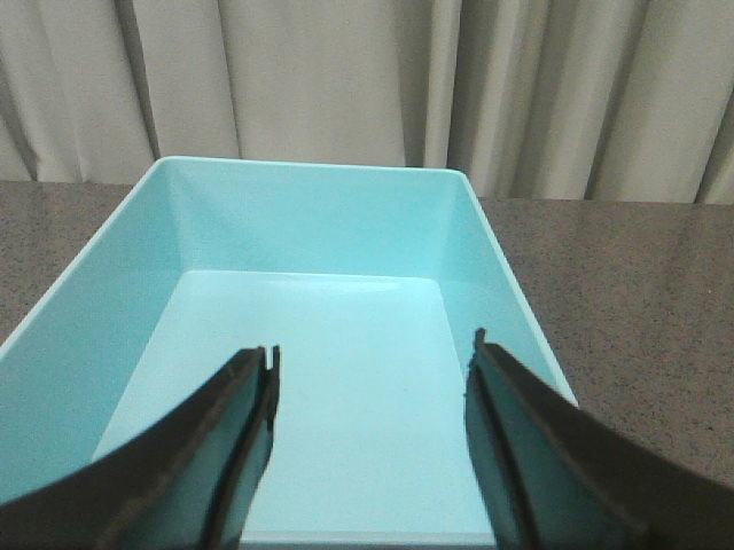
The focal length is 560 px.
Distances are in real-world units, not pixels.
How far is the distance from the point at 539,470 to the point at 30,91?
64.8 cm

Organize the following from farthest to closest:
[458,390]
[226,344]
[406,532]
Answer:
[226,344] → [458,390] → [406,532]

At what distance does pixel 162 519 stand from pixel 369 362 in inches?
13.03

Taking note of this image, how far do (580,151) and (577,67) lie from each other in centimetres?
9.7

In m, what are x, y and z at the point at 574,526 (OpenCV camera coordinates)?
(0.026, 0.034, 0.071)

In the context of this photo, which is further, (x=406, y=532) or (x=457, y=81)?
(x=457, y=81)

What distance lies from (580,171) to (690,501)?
661mm

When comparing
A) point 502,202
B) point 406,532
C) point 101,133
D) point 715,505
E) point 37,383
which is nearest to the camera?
point 715,505

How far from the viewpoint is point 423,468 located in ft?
1.05

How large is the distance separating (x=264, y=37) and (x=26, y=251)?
0.30 m

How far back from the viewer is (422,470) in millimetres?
319

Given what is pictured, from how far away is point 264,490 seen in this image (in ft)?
0.99

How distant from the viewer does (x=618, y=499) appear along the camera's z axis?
6.4cm

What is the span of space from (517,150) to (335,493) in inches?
19.68

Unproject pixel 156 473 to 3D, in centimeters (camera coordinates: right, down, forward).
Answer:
(-2.6, 2.8, 7.0)

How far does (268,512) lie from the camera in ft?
0.96

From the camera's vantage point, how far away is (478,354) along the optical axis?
0.11 meters

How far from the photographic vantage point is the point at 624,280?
0.52 metres

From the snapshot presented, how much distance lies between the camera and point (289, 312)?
1.438 ft

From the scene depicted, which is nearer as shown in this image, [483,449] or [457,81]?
[483,449]

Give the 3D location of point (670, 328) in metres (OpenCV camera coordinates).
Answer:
(0.244, 0.063, 0.457)

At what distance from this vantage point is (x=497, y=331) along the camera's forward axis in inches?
12.56

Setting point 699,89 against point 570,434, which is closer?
point 570,434
